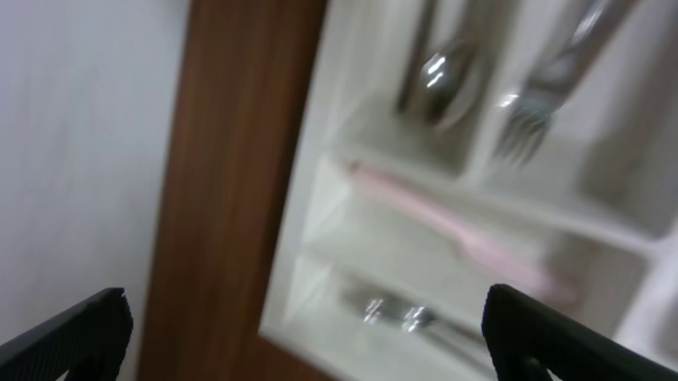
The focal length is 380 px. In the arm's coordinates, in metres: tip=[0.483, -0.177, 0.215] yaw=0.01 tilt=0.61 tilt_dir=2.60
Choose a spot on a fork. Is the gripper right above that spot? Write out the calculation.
Fork: pixel (535, 102)
Going straight down, the gripper lands at: (446, 193)
Gap right in the image ≈ 0.046 m
Gap up in the image ≈ 0.059 m
Image right, in the arm's axes = (cos(yaw), sin(yaw)) = (cos(0.01), sin(0.01)) = (1.000, 0.010)
Image up, in the arm's axes = (-sin(yaw), cos(yaw)) = (-0.010, 1.000)
Move = gap right × image right + gap up × image up = 0.046 × (1.000, 0.010) + 0.059 × (-0.010, 1.000) = (0.045, 0.059) m
Goal = tip + move = (0.483, -0.177) + (0.045, 0.059) = (0.528, -0.118) m
Length of the move = √(0.045² + 0.059²) = 0.074 m
Lined up (within 0.02 m)? 0.074 ≥ 0.02, so no
